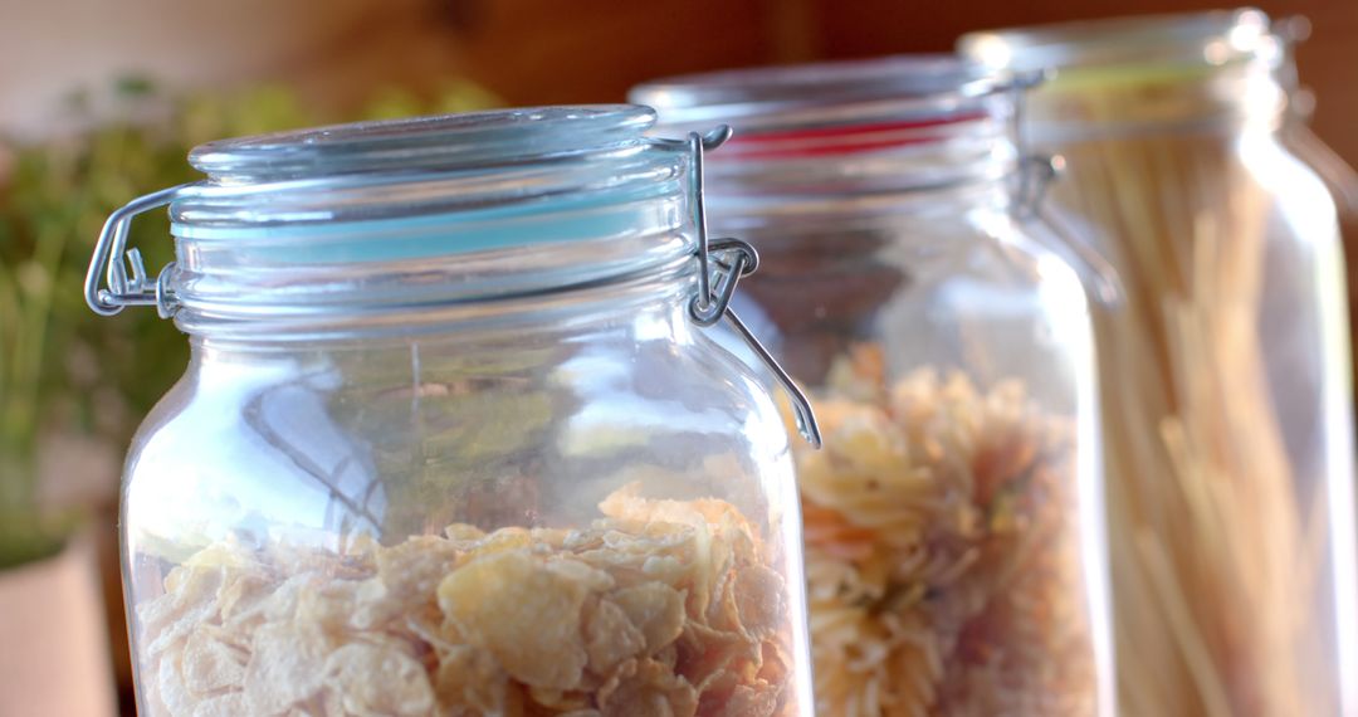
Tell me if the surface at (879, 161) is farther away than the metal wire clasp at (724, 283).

yes

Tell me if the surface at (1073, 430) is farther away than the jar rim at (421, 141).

yes

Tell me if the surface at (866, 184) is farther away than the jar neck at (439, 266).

yes

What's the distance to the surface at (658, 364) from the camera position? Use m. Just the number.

0.541

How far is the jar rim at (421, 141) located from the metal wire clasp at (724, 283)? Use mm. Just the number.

84

